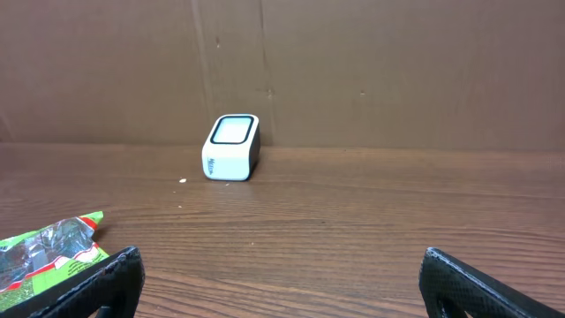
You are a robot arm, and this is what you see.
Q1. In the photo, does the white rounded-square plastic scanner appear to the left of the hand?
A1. Yes.

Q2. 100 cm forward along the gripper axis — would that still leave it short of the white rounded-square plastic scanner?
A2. No.

